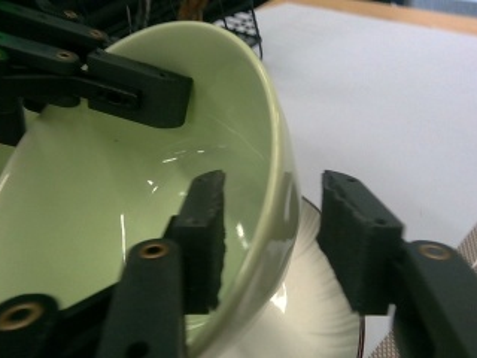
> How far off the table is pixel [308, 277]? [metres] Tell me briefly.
Its height is 0.018 metres.
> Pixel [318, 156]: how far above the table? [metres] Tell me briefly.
Its height is 0.000 metres.
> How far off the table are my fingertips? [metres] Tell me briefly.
The tips are 0.118 metres up.
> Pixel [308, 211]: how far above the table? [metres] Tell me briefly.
Its height is 0.037 metres.
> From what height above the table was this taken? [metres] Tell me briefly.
The camera is at 0.205 metres.
